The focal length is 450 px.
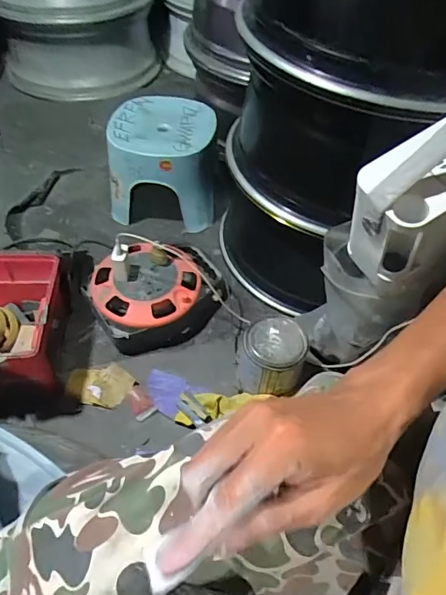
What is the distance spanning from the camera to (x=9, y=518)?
1.653 feet

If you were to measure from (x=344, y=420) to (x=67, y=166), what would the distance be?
1186 millimetres

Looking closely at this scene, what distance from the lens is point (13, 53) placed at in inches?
55.37

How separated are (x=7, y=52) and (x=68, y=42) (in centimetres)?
22.1

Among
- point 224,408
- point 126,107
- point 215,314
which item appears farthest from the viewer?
point 126,107

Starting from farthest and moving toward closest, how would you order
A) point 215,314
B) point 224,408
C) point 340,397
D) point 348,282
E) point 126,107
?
point 126,107, point 215,314, point 224,408, point 348,282, point 340,397

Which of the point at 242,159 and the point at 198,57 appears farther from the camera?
the point at 198,57

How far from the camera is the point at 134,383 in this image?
0.796 meters

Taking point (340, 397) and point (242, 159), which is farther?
point (242, 159)

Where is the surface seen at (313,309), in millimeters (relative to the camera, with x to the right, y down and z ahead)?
(180, 23, 902)

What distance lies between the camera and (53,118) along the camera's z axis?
131.2cm

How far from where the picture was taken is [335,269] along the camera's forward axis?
0.651 m

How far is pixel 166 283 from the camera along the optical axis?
2.764 feet

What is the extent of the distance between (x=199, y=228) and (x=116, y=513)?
0.821 metres

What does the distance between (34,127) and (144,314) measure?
82.5 centimetres

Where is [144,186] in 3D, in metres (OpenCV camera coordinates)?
(-0.170, -0.241, 0.990)

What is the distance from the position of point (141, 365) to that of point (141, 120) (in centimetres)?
54.5

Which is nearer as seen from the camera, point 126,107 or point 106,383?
point 106,383

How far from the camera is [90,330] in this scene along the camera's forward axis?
876 millimetres

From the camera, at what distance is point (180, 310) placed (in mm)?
825

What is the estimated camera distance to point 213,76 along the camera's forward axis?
1.122m

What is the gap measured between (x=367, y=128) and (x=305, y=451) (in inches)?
19.78

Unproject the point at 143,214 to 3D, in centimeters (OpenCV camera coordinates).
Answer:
(-18.7, -19.4, 106.7)
